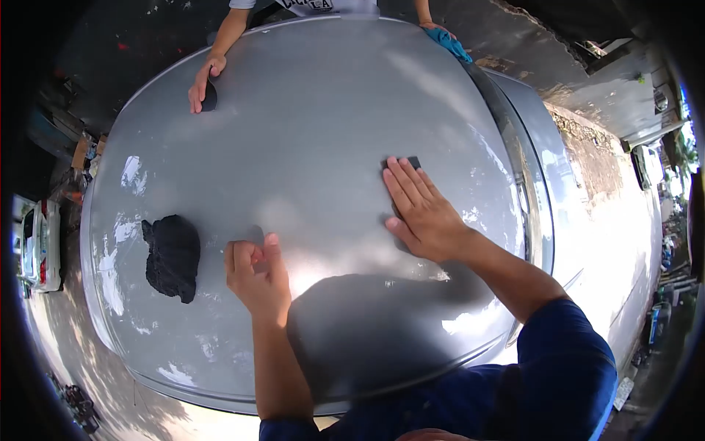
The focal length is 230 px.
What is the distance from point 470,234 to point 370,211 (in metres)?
0.158

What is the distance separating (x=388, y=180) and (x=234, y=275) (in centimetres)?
26.9

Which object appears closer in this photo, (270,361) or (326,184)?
(270,361)

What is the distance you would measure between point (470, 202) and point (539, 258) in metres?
0.641

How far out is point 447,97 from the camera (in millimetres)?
411

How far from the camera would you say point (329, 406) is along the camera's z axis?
1.037 feet

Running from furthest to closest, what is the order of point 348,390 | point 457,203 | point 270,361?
point 457,203
point 348,390
point 270,361

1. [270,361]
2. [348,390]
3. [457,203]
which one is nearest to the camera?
[270,361]

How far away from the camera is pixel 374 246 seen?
1.156 feet

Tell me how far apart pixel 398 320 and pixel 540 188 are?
90.3 centimetres

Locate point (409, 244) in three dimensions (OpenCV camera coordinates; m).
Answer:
(0.073, 0.030, 0.338)

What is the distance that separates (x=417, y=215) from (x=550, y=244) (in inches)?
34.63

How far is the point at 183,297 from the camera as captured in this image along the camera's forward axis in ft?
1.001

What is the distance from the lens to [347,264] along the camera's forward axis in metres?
0.346

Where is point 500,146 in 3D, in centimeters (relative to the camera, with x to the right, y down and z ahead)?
(32.9, -18.4, 43.7)

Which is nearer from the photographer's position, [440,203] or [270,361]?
[270,361]

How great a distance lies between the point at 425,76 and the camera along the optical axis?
1.329ft

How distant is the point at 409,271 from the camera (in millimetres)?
356

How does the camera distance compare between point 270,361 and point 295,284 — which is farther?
point 295,284

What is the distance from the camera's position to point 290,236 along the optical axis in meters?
0.349

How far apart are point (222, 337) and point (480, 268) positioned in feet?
6.920

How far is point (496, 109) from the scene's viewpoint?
74.3 centimetres

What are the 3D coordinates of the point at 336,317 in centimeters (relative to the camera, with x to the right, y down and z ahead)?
(-3.8, 14.6, 33.6)
